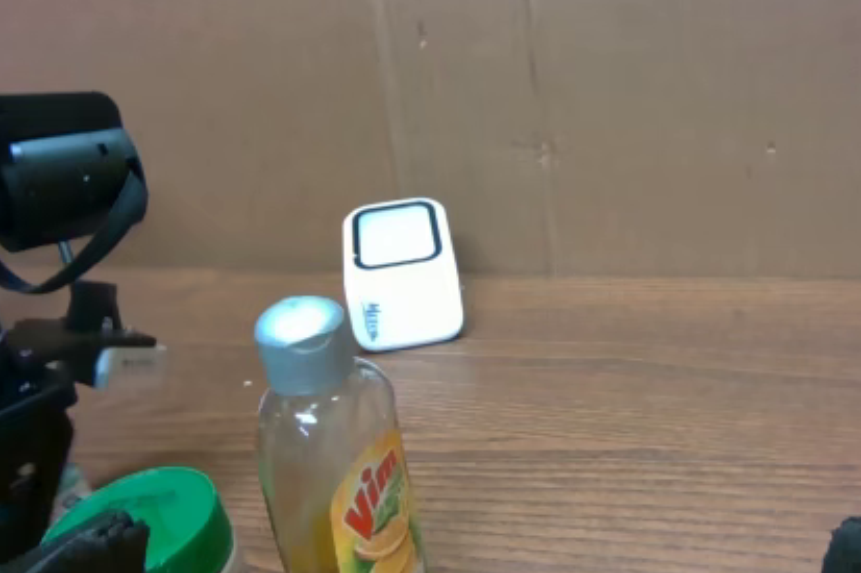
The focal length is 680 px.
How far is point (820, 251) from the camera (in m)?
0.580
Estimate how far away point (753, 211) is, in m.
0.582
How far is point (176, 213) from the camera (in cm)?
77.1
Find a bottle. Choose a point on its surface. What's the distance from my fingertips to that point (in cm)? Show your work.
Where the fingertips would meet: pixel (501, 550), depth ≈ 9.5 cm
Bottle: pixel (334, 478), depth ≈ 23.9 cm
Forward = object depth - fingertip depth = 23.9 - 9.5 = 14.4 cm
Right of the fingertips ≈ -5.9 cm
Down from the fingertips ≈ 2.8 cm
Total distance = √(forward² + right² + down²) = √(14.4² + (-5.9)² + 2.8²) = 15.8 cm
